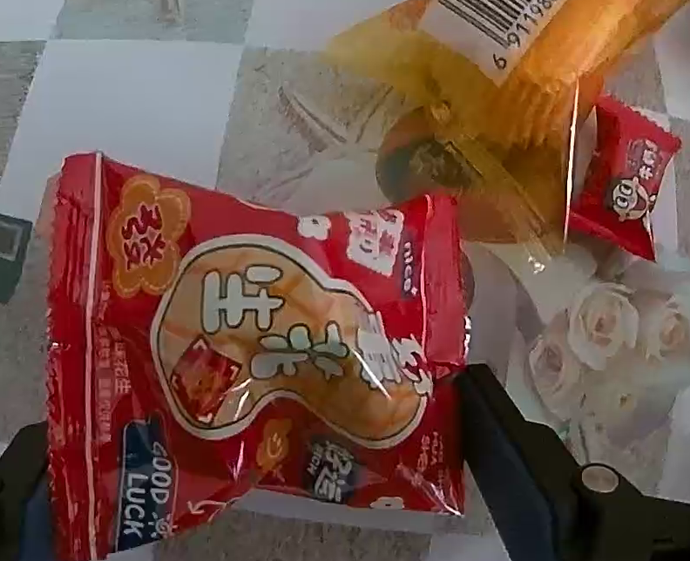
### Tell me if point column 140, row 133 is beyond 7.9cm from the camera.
yes

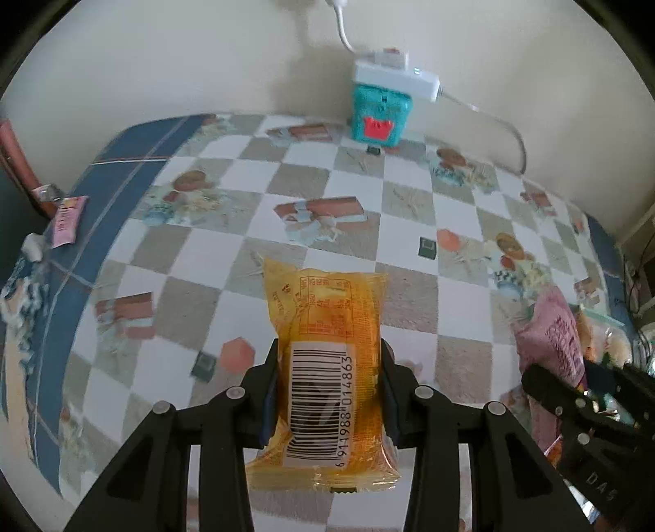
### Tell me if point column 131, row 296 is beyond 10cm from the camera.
yes

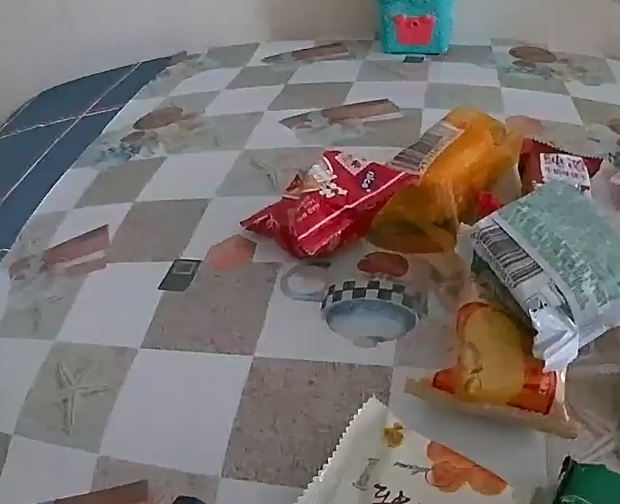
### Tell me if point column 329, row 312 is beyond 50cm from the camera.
no

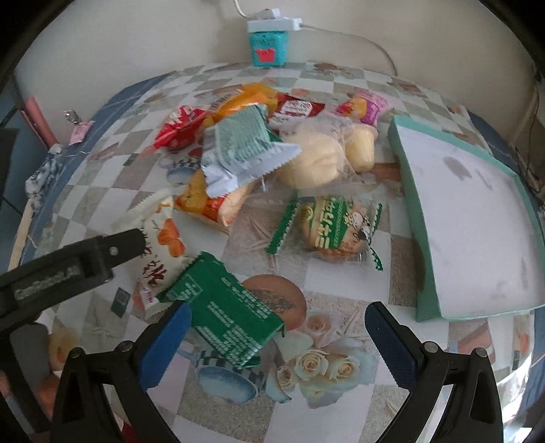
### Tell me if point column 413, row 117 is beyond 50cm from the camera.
no

